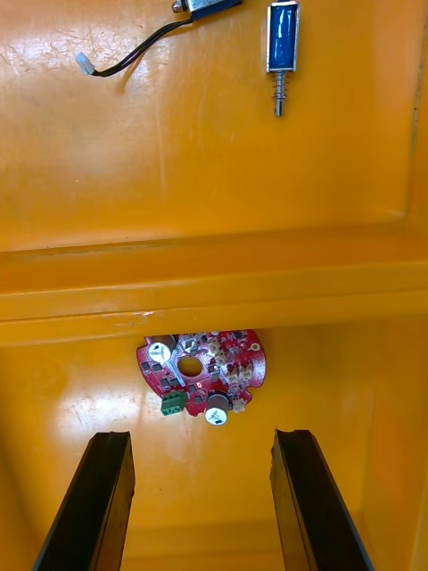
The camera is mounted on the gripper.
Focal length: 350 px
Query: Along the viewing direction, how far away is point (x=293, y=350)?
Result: I'd say 25.5cm.
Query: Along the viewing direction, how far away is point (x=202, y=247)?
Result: I'd say 21.3cm.
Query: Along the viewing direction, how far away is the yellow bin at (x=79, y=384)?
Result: I'd say 26.4cm.
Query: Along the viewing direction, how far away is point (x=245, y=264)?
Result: I'd say 18.0cm.
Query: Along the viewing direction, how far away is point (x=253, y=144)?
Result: I'd say 20.9cm.
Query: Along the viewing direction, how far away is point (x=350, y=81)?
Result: I'd say 19.8cm.
